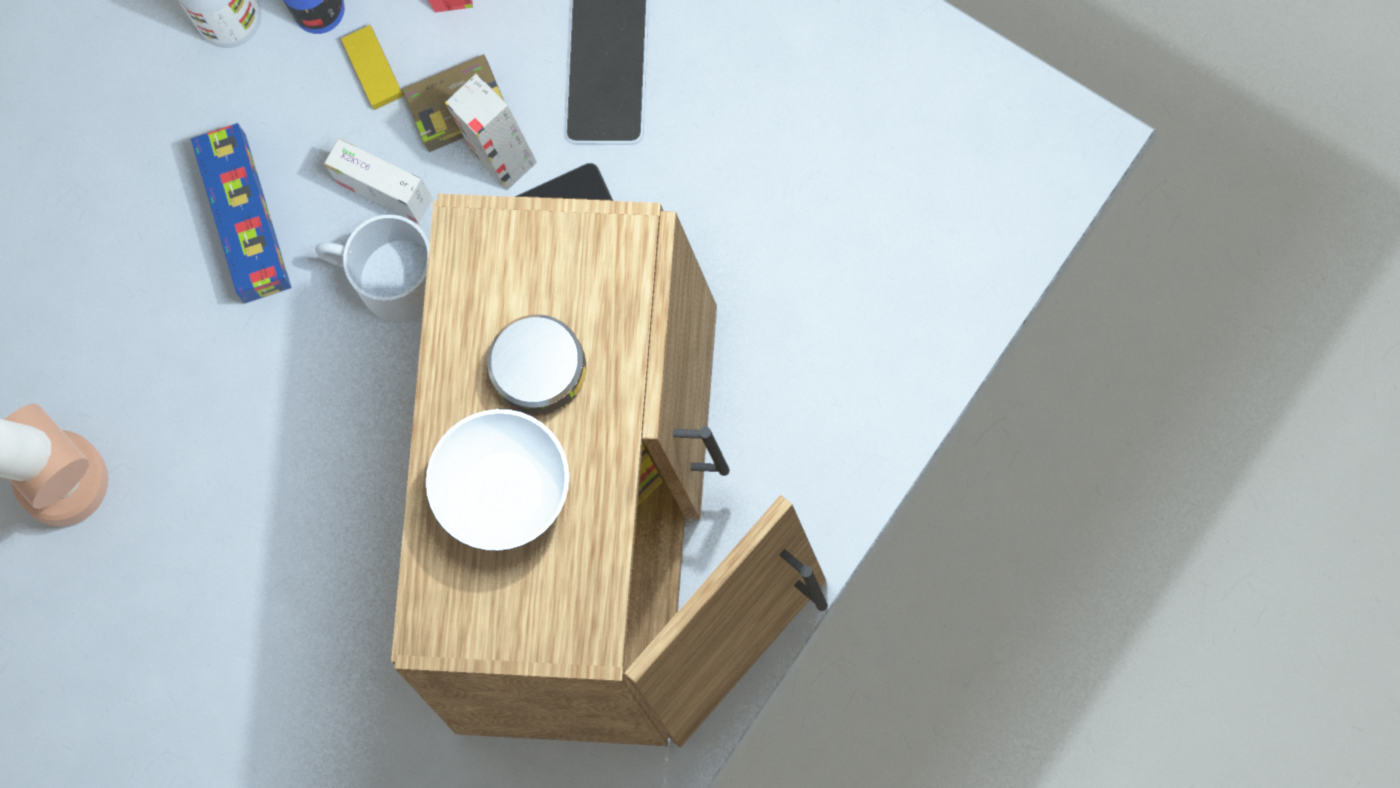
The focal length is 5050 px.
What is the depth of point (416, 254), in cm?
488.6
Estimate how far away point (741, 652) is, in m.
4.676
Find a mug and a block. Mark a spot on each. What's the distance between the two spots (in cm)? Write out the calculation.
Mug: pixel (385, 266), depth ≈ 488.7 cm
Block: pixel (372, 67), depth ≈ 492.4 cm
Offset across the image ≈ 19.5 cm
Depth offset = 492.4 - 488.7 = 3.7 cm
Total distance = sqrt(offset across the image^2 + depth offset^2) = sqrt(19.5^2 + 3.7^2) = 19.8 cm
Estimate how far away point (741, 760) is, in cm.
551.3
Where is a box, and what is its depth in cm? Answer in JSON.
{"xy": [378, 180], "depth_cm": 483.8}
